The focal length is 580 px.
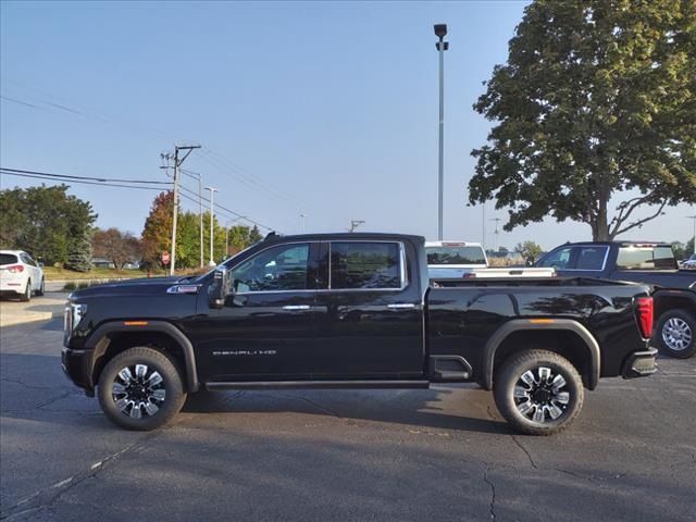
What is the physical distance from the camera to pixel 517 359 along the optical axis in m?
5.52

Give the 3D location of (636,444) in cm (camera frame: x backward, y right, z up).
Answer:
(-523, 259, -164)

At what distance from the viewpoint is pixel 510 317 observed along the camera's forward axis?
546 centimetres

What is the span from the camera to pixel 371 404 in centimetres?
668

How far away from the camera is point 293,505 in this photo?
12.9 ft

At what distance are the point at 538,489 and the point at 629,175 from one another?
801 inches

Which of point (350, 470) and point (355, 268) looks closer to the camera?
point (350, 470)

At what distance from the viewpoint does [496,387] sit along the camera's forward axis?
18.2 ft

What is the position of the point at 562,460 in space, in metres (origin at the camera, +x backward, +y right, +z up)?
(-4.80, 1.77, -1.64)

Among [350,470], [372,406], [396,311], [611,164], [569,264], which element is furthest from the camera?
[611,164]

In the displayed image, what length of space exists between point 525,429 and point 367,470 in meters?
1.73

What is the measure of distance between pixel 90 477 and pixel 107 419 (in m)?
1.71

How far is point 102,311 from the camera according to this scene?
5617 mm

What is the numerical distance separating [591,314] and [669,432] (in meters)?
1.37

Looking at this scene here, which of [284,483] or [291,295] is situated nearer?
[284,483]

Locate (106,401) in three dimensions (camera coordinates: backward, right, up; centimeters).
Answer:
(-561, -233, -135)

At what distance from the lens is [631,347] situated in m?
5.55

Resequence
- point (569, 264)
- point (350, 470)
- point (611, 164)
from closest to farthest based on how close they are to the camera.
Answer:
point (350, 470) → point (569, 264) → point (611, 164)

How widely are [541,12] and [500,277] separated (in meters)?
20.0

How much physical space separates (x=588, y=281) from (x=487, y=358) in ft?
5.05

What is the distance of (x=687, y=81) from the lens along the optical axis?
20688 mm

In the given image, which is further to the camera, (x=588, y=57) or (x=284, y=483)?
(x=588, y=57)

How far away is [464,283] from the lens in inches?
258
